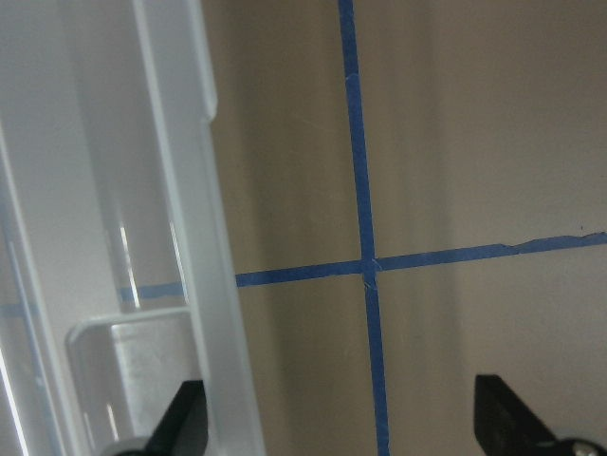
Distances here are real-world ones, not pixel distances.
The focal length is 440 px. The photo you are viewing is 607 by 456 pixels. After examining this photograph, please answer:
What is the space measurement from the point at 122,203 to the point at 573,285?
0.340 metres

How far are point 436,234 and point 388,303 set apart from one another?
63 mm

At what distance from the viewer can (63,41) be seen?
0.937 ft

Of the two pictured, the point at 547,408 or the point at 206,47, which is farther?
the point at 547,408

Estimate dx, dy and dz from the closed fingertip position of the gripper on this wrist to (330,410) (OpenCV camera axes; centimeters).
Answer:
(0.8, 8.3, 18.2)

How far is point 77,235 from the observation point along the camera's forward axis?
308mm

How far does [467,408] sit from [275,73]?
0.965 feet

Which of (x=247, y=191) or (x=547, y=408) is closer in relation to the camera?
(x=247, y=191)

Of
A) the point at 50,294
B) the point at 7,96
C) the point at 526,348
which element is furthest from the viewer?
the point at 526,348

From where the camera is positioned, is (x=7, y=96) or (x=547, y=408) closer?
(x=7, y=96)

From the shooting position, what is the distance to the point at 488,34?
0.303 m

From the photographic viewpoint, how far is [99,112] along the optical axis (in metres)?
0.295

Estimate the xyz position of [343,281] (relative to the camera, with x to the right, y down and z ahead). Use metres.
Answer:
(0.029, 0.039, 0.326)

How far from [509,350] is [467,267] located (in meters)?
0.077

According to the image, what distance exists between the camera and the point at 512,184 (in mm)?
322

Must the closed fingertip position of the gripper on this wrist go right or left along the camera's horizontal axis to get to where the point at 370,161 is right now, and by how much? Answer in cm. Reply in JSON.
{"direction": "right", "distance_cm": 3.4}

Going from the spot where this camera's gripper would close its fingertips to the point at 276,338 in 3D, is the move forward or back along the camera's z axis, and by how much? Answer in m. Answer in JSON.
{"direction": "forward", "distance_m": 0.170}

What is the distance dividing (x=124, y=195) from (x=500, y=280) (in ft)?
0.923

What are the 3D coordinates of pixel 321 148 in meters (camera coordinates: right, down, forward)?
(0.012, -0.057, 0.309)

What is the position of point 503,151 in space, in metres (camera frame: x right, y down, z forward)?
(0.143, -0.056, 0.317)

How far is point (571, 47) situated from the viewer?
0.308m

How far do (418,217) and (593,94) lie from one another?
0.152m

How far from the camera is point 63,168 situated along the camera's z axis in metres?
0.299

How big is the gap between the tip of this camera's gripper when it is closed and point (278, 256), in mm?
167

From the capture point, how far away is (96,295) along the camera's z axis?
316 mm

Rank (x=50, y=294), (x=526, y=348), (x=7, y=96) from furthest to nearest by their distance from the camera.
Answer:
(x=526, y=348) → (x=50, y=294) → (x=7, y=96)

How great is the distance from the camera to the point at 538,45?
30.6 centimetres
